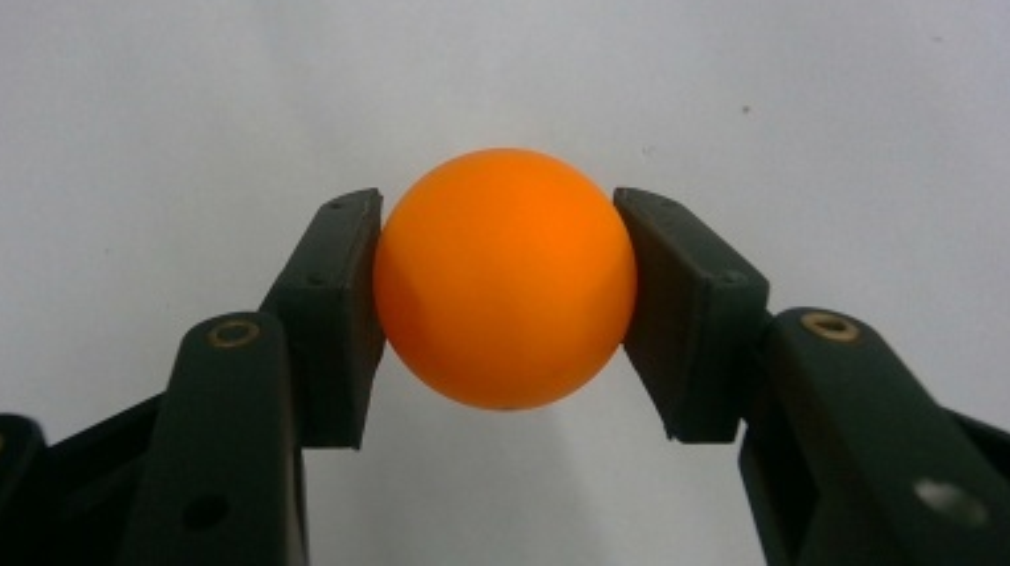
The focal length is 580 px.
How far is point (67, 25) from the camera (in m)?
0.203
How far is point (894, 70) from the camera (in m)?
0.186
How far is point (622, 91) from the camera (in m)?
0.189
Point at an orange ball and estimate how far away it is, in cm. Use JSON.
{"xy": [506, 265], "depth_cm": 8.5}
